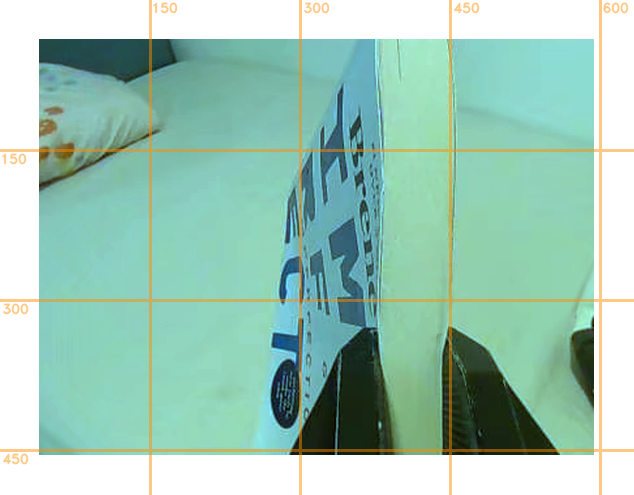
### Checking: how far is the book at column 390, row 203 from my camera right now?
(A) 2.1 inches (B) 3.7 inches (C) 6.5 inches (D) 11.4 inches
B

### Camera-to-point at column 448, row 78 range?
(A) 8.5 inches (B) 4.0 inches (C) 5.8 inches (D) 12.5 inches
B

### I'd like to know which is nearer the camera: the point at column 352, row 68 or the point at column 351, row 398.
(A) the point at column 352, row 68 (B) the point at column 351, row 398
B

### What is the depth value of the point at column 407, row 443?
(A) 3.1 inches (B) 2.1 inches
A

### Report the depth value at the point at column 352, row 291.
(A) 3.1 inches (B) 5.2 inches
B

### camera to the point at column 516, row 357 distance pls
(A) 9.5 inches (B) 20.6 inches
B

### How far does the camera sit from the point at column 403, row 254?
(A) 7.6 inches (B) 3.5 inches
B

